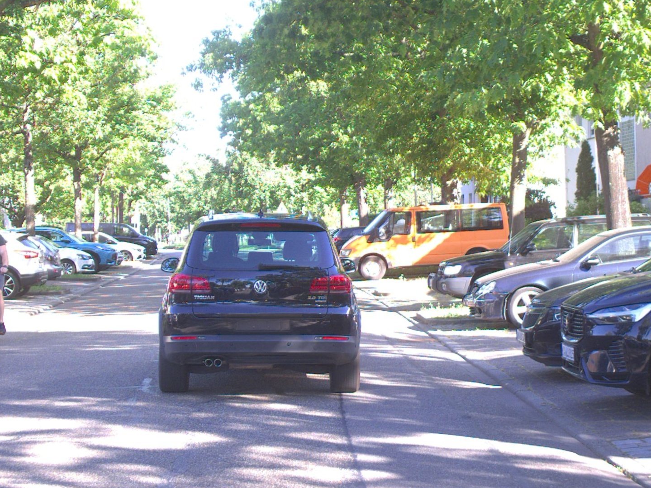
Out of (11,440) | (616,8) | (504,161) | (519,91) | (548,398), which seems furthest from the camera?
(504,161)

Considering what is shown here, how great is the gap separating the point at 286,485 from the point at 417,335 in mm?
13142

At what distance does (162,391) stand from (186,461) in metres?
4.16

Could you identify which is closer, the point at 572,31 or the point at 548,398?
the point at 548,398

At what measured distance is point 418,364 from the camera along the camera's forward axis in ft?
56.7

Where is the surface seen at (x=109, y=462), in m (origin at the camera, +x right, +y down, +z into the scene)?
(-1.41, 1.42, 10.12)

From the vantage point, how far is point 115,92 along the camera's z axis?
160 feet

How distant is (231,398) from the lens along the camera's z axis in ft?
45.5

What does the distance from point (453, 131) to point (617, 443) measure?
3361 cm

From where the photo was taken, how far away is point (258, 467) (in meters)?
9.90

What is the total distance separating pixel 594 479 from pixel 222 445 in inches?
108

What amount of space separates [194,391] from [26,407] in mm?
1463

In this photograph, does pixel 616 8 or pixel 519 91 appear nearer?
pixel 616 8

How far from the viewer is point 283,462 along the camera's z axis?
1016cm

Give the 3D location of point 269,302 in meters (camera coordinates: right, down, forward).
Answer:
(-0.47, 0.49, 13.13)

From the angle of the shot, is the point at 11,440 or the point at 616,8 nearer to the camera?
the point at 11,440

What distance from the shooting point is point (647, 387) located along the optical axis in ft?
38.6

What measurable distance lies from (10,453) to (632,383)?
15.4 ft

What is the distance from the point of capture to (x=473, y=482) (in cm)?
938

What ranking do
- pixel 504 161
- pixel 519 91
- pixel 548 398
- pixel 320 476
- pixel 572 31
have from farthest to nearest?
pixel 504 161, pixel 519 91, pixel 572 31, pixel 548 398, pixel 320 476

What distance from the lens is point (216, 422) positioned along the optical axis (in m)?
12.2

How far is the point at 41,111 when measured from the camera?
4811 cm

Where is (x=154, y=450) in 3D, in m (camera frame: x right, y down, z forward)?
(-1.18, 1.41, 10.65)
